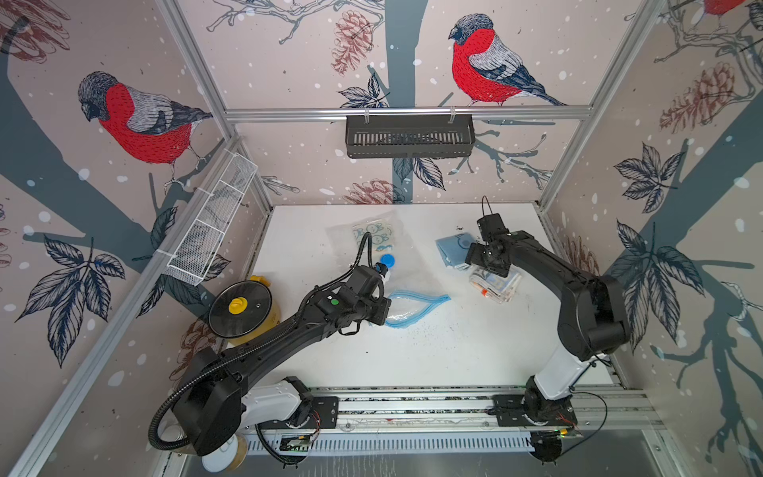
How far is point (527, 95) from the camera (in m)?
0.924
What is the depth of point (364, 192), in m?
1.233
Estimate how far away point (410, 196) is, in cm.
126.0
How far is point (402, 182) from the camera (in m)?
1.202
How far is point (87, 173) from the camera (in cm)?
55.2
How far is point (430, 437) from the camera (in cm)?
71.7
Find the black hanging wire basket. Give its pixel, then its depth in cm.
(367, 136), 95.4 cm
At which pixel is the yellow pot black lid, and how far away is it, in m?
(240, 307), 0.790 m
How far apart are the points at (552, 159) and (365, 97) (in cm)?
73.2
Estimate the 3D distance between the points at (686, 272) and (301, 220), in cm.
117.5
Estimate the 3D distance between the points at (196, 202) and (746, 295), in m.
1.205
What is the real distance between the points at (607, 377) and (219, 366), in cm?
95.9
